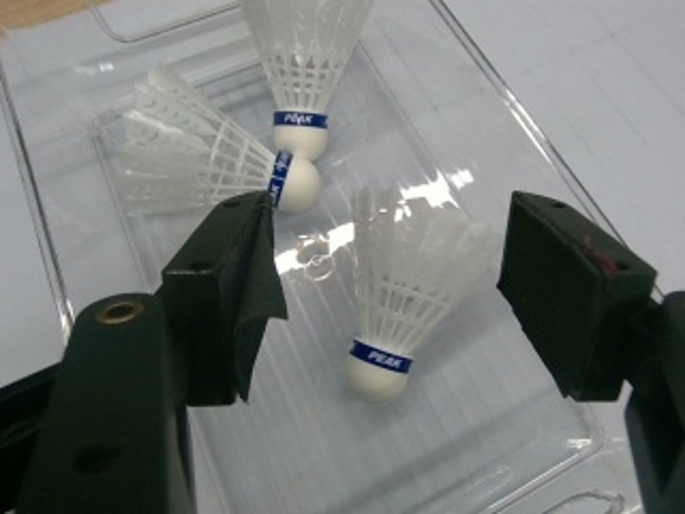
Operator: Looking at this photo, what's the depth of the point at (65, 283)? Roughly is fine. Tell me briefly.
Robot: Depth: 22 cm.
Operator: How much distance separates the camera from the point at (641, 367)? Roughly is fine. Tell me briefly.
Robot: 8 cm or so.
Operator: I'm trying to tell which is farther from the camera, the point at (572, 50) or the point at (446, 326). Answer in a sentence.
Robot: The point at (572, 50) is more distant.
Operator: From this vantage point, how far off is the point at (206, 463)? Roughly is fine. Answer in a sentence.
Robot: That's 19 cm.
Operator: Which has the larger distance to the camera, the point at (615, 386) or the point at (73, 279)? Answer in a sentence.
Robot: The point at (73, 279) is further away.
